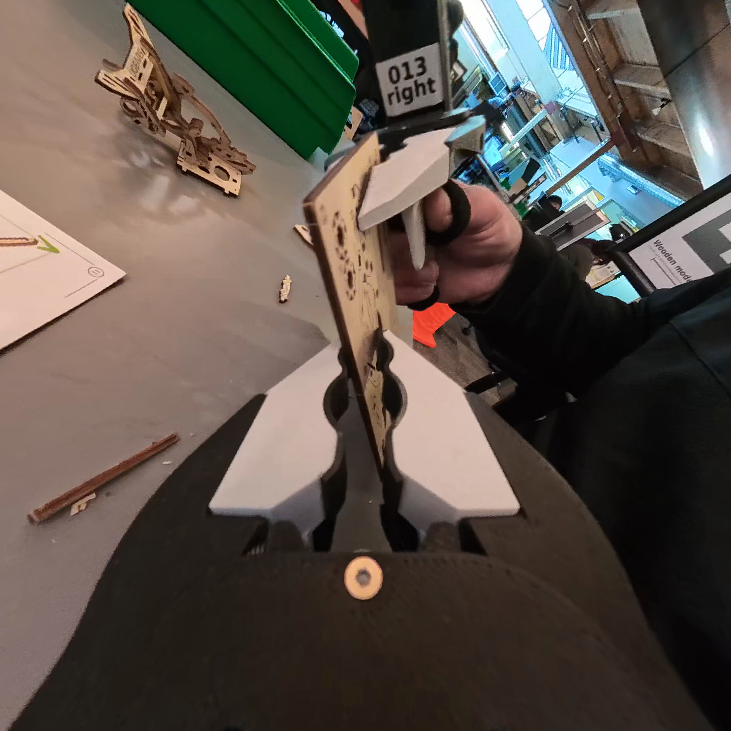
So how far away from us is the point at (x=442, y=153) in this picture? 133 mm
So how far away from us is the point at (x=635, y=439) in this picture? 199 mm
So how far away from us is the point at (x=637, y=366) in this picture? 243 mm
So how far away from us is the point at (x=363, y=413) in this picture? 131 mm
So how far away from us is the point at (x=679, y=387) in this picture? 200 mm
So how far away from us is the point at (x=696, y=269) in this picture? 515 mm
